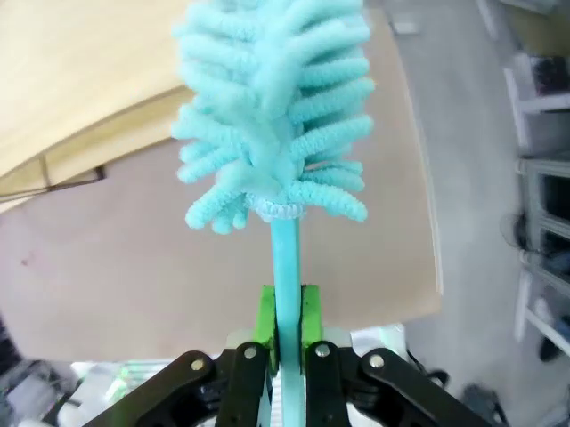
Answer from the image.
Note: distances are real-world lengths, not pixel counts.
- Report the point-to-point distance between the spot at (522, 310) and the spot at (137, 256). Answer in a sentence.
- It's about 1903 millimeters.
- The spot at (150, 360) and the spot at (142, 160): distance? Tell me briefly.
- About 458 millimeters apart.
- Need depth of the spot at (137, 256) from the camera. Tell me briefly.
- 606 millimeters or so.
